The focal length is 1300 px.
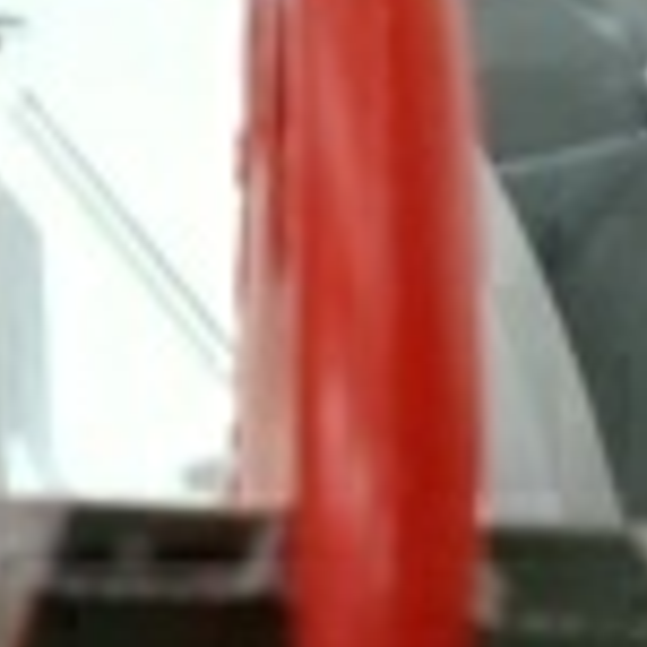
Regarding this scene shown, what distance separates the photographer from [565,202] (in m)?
0.23

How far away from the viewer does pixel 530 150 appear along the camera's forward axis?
0.727 feet

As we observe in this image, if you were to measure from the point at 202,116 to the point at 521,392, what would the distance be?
6.9 cm

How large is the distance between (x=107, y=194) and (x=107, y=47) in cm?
2.3

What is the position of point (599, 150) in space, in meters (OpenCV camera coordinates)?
(0.047, -0.029, 0.229)

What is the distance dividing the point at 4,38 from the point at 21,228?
0.03m

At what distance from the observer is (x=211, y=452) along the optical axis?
19.9cm

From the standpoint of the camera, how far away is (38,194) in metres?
0.22

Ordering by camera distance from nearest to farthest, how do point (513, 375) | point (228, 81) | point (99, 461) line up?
point (513, 375), point (228, 81), point (99, 461)

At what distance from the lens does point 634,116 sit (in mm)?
233

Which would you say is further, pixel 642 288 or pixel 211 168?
pixel 642 288

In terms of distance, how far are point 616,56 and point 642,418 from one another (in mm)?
65

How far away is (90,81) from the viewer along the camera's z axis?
0.22m

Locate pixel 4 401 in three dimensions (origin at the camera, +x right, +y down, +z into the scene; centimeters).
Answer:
(-6.0, 1.5, 24.3)

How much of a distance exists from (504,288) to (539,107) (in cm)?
8.0

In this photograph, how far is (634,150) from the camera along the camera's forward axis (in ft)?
0.77

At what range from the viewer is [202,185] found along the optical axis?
0.648 ft

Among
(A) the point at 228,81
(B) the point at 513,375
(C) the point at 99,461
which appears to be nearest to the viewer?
(B) the point at 513,375

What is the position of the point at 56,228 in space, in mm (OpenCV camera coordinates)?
(-45, -16, 219)

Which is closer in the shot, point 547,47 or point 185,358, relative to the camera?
point 185,358

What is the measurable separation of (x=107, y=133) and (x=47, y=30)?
0.03 metres

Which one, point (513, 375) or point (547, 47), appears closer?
point (513, 375)

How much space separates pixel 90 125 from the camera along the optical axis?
21.9 cm
